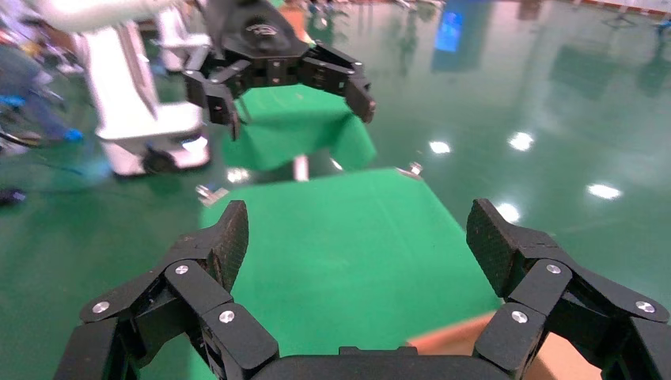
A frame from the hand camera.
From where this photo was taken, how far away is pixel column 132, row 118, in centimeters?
70.5

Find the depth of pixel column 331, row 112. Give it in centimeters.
63.9

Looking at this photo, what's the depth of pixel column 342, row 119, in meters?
0.651

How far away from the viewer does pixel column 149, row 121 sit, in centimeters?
71.4

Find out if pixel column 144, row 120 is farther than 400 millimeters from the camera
Yes

